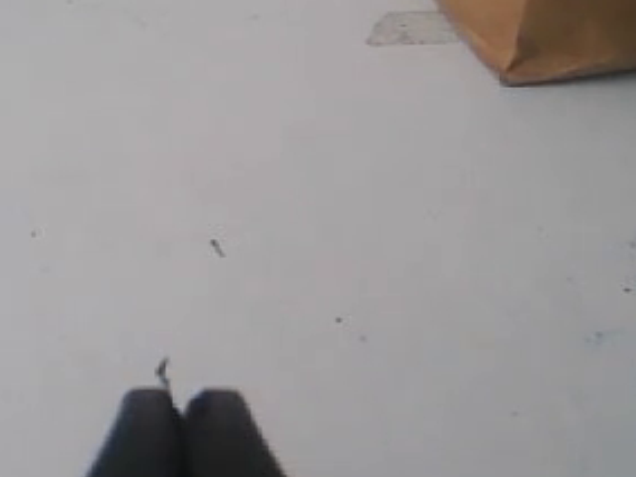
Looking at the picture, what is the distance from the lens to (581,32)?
0.372 metres

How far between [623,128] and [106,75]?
0.172 metres

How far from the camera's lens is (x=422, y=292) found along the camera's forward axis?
0.315 m

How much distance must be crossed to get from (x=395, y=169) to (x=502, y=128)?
0.137 feet

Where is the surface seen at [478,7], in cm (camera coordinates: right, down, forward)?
(5.5, -8.0, 38.9)

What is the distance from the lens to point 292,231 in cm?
32.9

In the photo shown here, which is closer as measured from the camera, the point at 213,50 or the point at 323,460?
the point at 323,460

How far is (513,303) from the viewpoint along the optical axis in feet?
1.033

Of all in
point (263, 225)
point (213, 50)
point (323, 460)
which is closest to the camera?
point (323, 460)

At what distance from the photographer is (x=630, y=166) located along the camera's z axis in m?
0.359

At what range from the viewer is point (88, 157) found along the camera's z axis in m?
0.346

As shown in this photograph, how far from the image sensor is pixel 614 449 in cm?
28.3

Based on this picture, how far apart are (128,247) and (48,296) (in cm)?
2.9

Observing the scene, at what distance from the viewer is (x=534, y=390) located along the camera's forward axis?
0.294 metres

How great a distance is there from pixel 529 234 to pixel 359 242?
50mm

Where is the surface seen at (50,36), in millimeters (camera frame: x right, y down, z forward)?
(-97, -74, 391)

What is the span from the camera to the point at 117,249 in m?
0.319

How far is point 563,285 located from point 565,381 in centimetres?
3.4

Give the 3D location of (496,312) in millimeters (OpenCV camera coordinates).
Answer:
(48, 20, 312)

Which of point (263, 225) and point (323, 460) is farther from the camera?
point (263, 225)

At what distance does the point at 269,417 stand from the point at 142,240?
2.81 inches

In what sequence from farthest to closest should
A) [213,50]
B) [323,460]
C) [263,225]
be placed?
1. [213,50]
2. [263,225]
3. [323,460]
